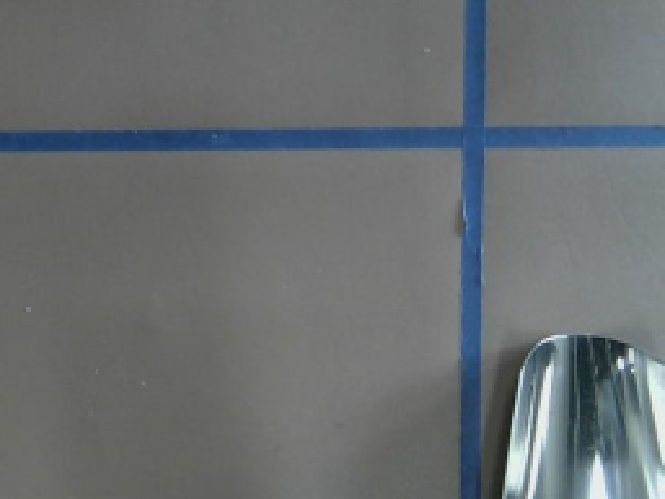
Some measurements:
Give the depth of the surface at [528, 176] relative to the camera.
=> 14.5 in
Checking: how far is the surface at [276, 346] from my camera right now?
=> 14.3 in
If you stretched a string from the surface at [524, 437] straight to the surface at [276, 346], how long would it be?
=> 5.0 in
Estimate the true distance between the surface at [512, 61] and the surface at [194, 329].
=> 7.9 in
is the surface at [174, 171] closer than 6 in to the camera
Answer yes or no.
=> No
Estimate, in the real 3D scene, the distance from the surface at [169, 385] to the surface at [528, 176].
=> 8.0 in
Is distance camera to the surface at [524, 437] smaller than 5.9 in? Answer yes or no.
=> No
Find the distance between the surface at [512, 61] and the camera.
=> 14.5 in
